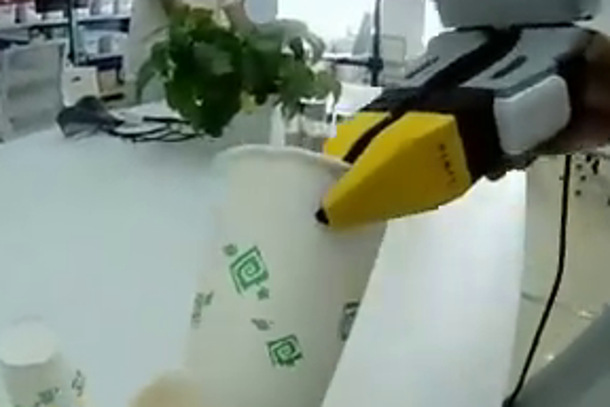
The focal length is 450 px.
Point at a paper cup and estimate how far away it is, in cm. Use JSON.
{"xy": [284, 276], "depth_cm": 13.8}
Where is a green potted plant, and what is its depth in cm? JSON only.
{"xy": [219, 71], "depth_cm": 74.2}
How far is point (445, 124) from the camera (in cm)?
12.2
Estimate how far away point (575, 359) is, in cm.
26.7
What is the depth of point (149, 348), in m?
0.388
